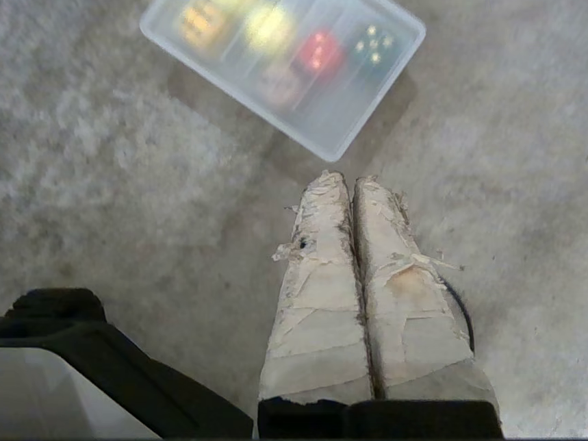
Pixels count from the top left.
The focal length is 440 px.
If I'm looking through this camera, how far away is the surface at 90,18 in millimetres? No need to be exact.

Approx. 572 mm.

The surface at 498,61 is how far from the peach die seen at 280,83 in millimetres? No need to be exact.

Approx. 271 mm.

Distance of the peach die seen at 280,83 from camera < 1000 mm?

Yes.

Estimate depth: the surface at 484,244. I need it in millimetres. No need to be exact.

Approx. 536 mm.

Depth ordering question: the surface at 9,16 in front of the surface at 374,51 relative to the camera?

No.

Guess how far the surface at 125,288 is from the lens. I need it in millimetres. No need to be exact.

Approx. 579 mm.

